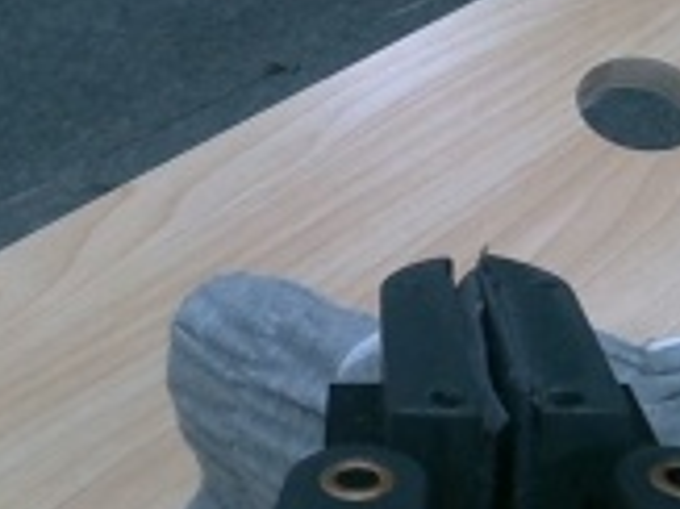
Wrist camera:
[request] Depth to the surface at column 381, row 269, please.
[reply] 31.0 cm.
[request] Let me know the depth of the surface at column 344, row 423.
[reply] 9.2 cm.
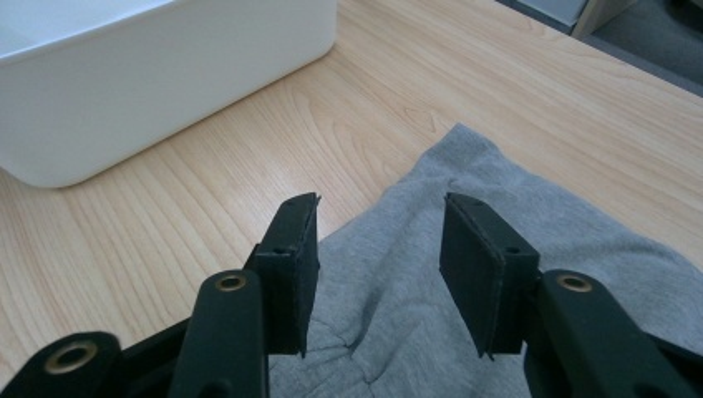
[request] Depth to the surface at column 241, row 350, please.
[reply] 5.2 cm.
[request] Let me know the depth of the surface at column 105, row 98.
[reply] 20.9 cm.
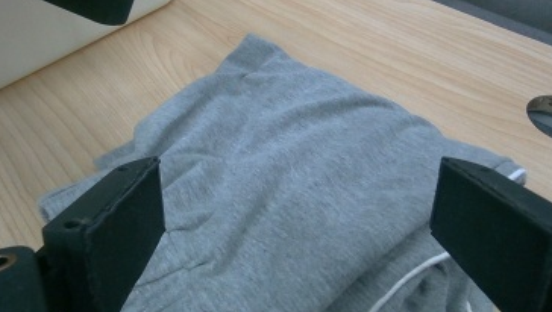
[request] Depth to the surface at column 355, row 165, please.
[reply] 17.0 cm.
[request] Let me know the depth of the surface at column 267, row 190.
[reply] 17.2 cm.
